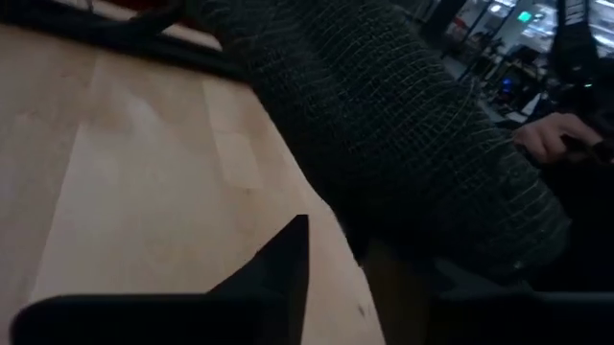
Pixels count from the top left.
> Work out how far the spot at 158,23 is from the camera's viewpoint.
Roughly 43.4 cm from the viewpoint.
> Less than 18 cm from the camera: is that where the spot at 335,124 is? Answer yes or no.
yes
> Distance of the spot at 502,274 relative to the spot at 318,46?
7.9 cm
